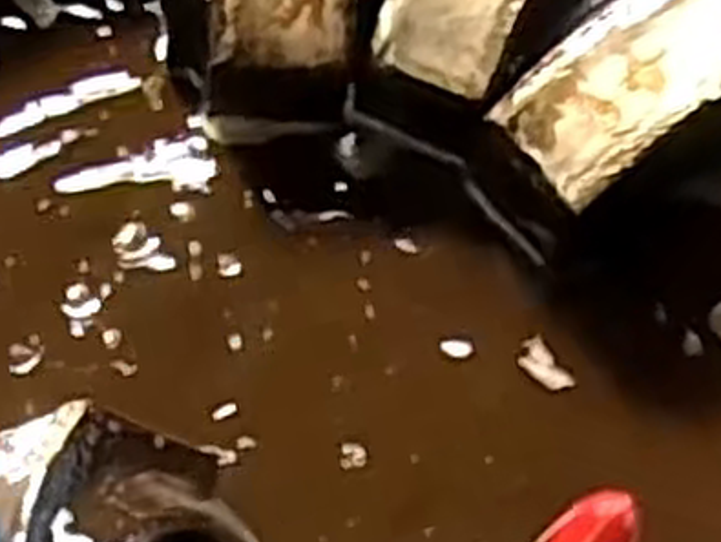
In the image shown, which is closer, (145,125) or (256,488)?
(256,488)

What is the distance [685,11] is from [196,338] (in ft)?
0.805

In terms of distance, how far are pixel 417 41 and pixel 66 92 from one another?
0.166 metres

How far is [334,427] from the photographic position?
1.885 feet

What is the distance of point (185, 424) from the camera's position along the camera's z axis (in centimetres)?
56.5

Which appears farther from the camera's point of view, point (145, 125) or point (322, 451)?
point (145, 125)

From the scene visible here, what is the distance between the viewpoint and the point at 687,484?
579mm

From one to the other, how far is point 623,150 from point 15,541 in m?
0.285

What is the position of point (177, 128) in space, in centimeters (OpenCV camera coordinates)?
(-8.3, -6.5, 63.5)

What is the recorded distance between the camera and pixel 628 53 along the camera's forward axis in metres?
0.585

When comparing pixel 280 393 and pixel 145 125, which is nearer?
pixel 280 393

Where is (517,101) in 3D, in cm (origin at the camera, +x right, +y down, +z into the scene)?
(6.6, -7.2, 59.1)

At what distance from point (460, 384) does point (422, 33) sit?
0.494 ft

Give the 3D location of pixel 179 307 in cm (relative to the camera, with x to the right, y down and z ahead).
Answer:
(-7.7, 1.6, 59.4)

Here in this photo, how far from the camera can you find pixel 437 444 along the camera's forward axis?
1.890ft

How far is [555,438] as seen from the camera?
0.581m

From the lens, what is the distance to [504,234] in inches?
24.47

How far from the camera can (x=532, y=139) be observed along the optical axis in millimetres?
584

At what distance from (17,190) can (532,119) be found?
0.227 meters

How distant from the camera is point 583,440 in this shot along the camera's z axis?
1.905 ft

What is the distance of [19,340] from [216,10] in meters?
0.163
